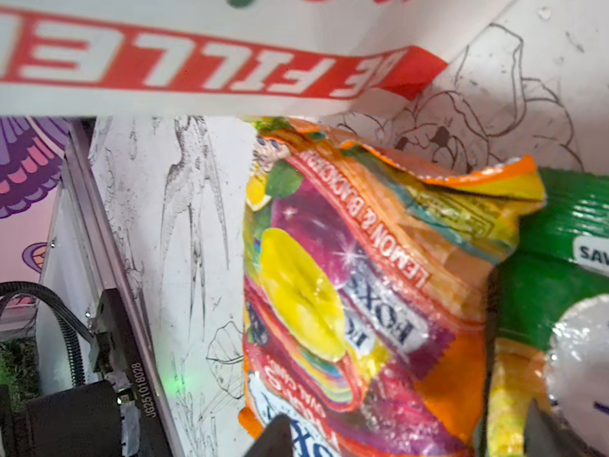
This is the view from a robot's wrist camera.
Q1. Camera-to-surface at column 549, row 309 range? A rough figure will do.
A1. That's 10 centimeters.

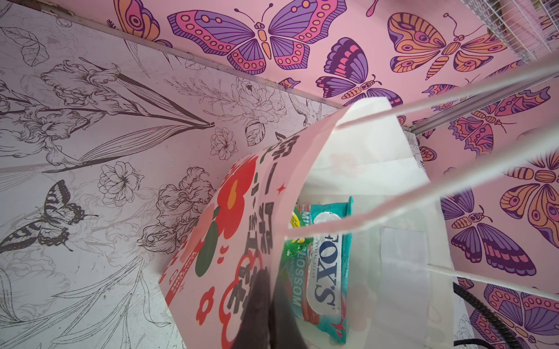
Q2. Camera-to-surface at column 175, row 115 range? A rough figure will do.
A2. That's 36 centimeters.

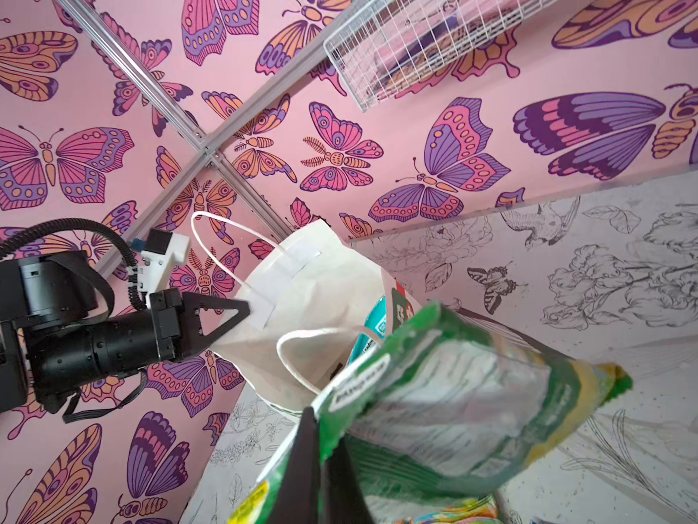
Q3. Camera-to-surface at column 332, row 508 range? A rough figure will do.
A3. That's 6 centimeters.

